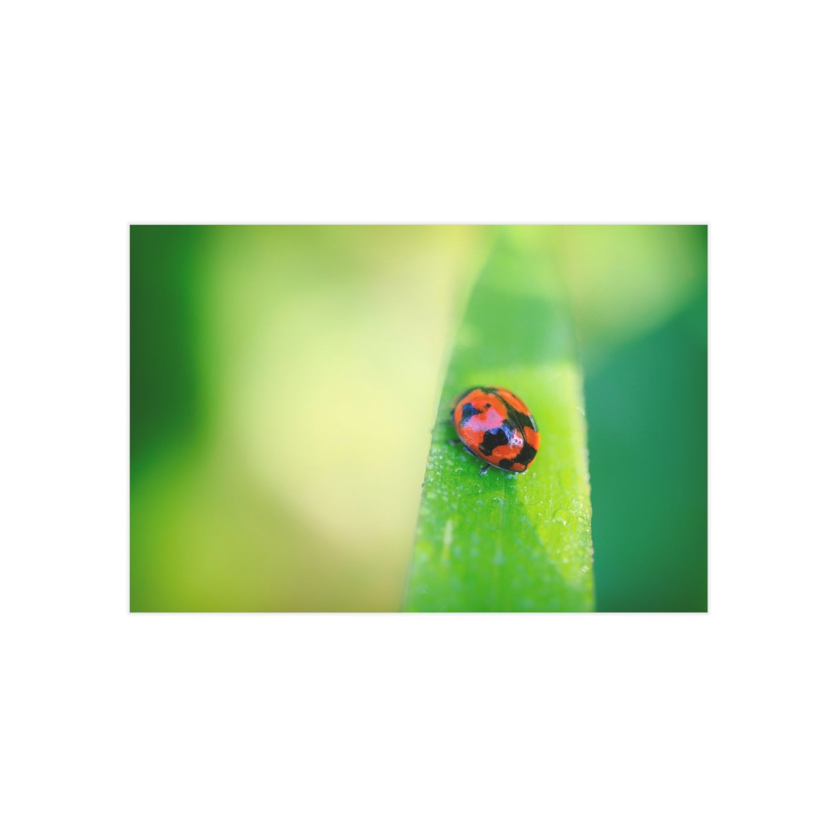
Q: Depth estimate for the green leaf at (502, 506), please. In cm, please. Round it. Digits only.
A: 4
